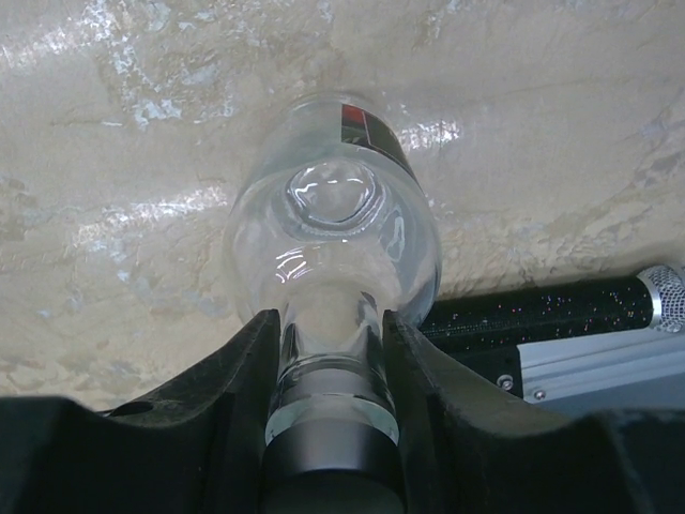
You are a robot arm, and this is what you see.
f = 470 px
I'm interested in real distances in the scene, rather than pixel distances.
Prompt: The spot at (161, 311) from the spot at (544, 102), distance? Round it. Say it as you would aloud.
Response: twelve inches

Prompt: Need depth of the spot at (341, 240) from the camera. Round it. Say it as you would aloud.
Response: seven inches

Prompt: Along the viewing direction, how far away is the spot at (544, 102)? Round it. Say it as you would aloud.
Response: twelve inches

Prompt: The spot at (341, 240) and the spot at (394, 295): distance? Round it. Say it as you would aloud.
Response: one inch

